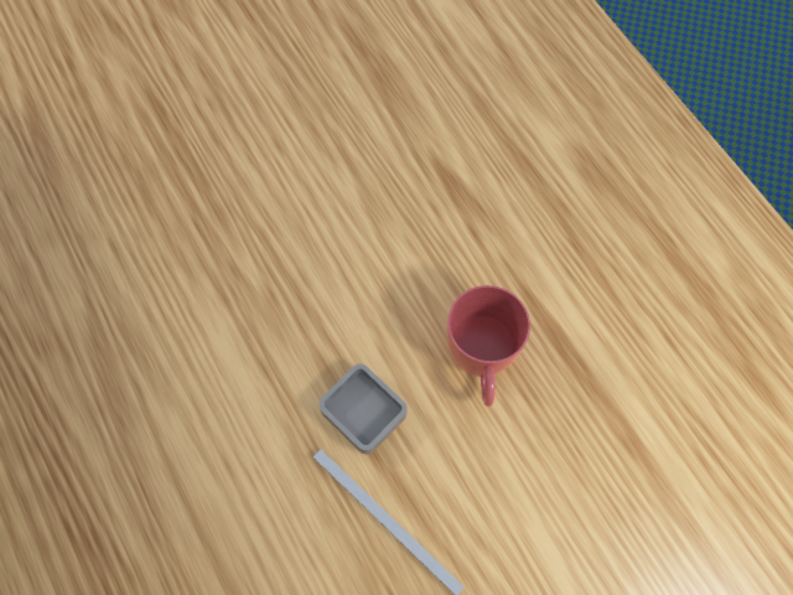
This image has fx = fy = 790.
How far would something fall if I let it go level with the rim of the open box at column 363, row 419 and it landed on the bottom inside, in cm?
Approx. 1.8 cm
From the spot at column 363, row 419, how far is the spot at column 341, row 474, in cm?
Approx. 6.4 cm
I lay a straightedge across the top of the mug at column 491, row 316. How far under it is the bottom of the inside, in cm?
Approx. 7.1 cm
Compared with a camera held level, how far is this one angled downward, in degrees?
Approx. 68°
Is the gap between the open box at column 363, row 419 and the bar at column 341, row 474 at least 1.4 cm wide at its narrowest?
Yes
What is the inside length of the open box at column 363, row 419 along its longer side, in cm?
Approx. 6.7 cm
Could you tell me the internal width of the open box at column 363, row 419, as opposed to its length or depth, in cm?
Approx. 5.9 cm
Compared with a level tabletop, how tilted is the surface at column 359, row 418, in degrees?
Approx. 0°
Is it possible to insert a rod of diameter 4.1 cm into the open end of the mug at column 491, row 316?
Yes
